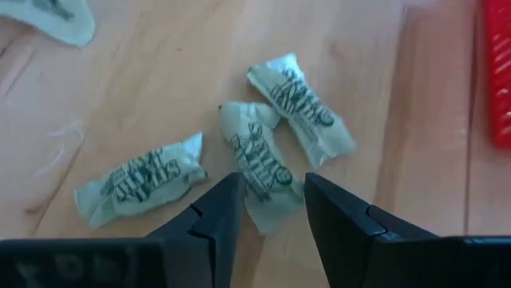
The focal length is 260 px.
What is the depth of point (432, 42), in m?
0.146
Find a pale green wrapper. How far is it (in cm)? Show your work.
Position in the image: (152, 180)
Opposite edges: (77, 208), (199, 162)
Size in the image = sqrt((199 - 77)^2 + (208 - 162)^2) = 130 px
True size: about 5.2 cm
Depth = focal length * true size / size in the image = 260 * 5.2 / 130 = 10.4 cm
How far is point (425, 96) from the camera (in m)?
0.135
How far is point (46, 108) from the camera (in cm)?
11.4
